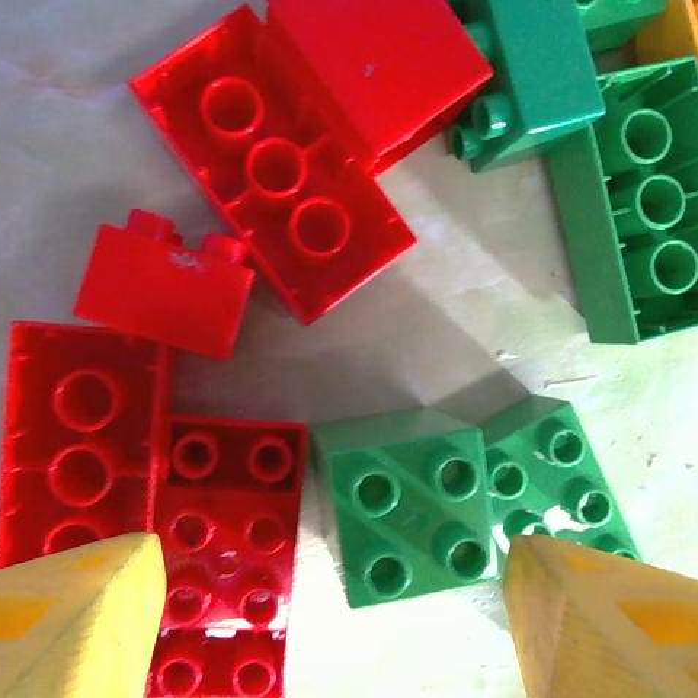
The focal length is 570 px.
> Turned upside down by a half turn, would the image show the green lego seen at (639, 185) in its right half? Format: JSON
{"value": "no"}
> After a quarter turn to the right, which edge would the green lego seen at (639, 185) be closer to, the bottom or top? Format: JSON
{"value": "bottom"}
